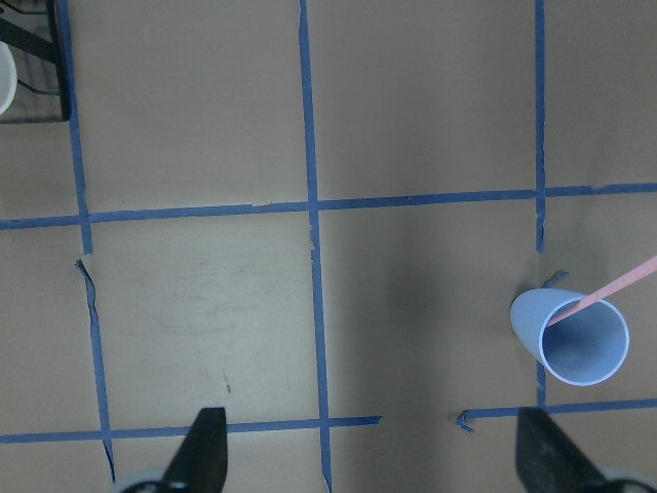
How long does the cup at (x=575, y=339) measure from end to end? Reply in plain English. -> Roughly 11.0 cm.
open gripper how much for the cup at (x=575, y=339)? Reply in plain English. -> Somewhere near 7.8 cm.
depth of the cup at (x=575, y=339)
Reply in plain English. -> It's roughly 47.9 cm from the lens.
